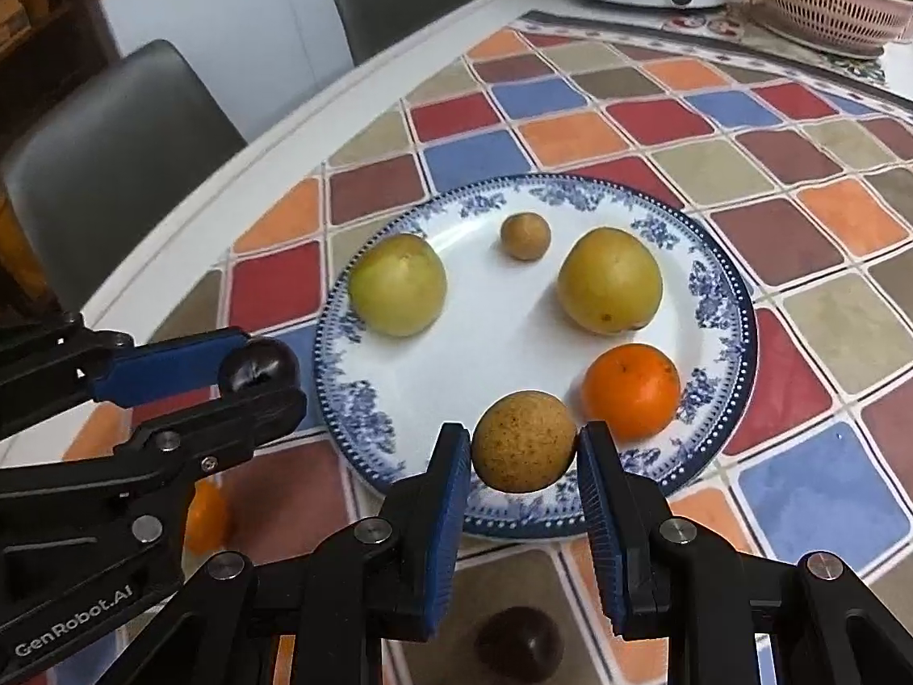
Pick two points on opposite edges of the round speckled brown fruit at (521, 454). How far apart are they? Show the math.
True span ≈ 2.6 cm
Endpoints: (516, 493), (530, 390)
Span in pixels = √((530 - 516)² + (493 - 390)²) = 104 px
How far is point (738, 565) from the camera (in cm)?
6.4
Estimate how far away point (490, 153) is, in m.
0.355
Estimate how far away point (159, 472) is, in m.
0.084
